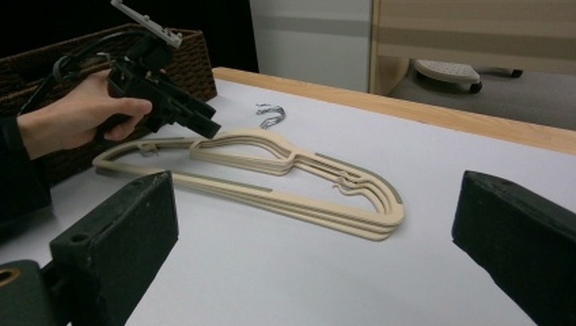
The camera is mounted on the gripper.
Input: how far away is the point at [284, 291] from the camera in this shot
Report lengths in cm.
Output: It's 24.4 centimetres away.
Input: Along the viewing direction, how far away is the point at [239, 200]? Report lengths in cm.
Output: I'd say 33.7 centimetres.
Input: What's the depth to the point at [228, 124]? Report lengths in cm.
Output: Looks like 48.4 centimetres.
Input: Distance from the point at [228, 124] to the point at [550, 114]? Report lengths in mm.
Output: Roughly 1707 millimetres.
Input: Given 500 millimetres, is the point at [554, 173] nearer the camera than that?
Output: Yep.
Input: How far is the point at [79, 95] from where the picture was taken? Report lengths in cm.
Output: 33.2 centimetres from the camera.
